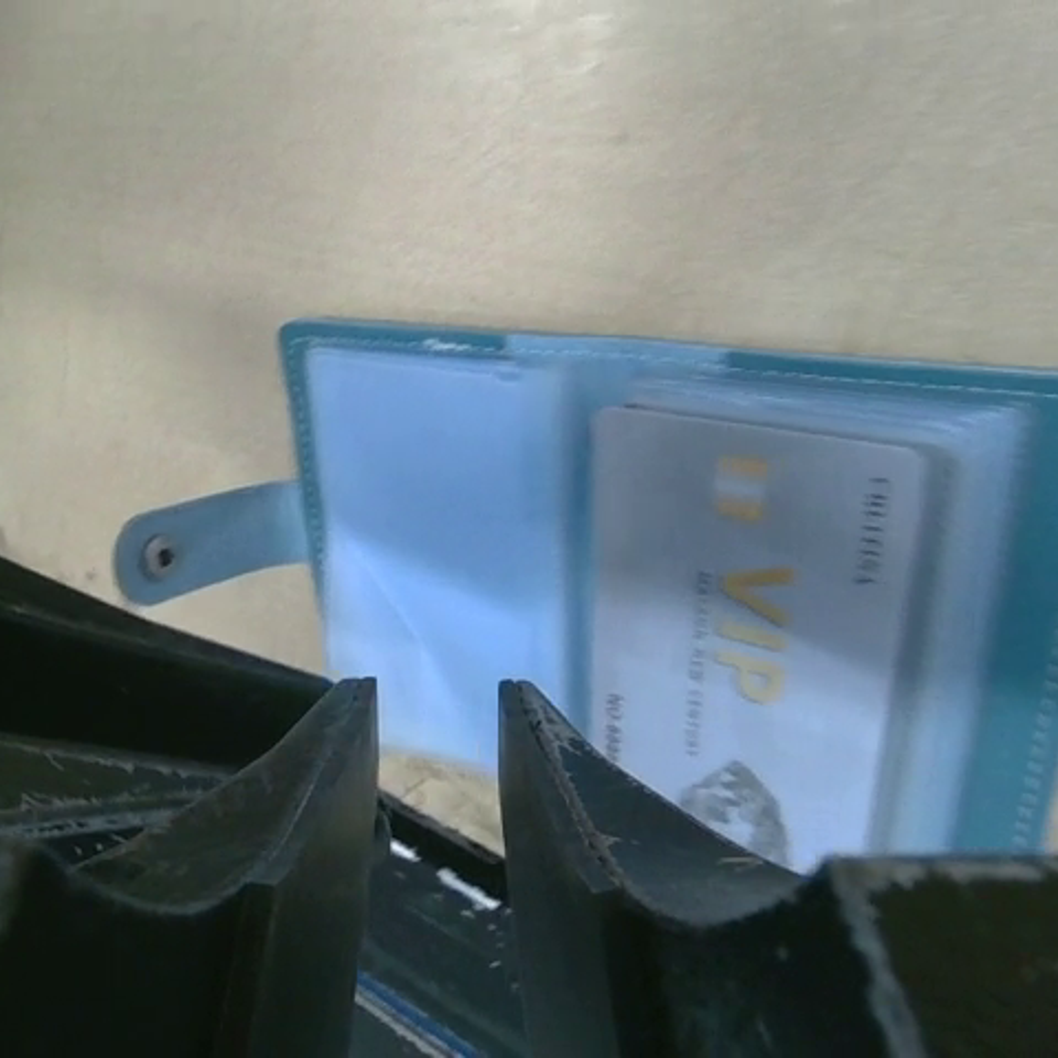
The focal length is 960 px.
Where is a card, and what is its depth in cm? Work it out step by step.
Location: (761, 523)
Opposite edges: (591, 621), (905, 664)
Span in the image = √((905 − 591)² + (664 − 621)²) = 317 px
Physical span ≈ 5.6 cm
Distance = focal length × physical span / span in the image = 960 × 5.6 / 317 = 17.0 cm
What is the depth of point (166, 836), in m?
0.083
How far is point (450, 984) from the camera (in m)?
0.270
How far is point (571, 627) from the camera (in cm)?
19.0
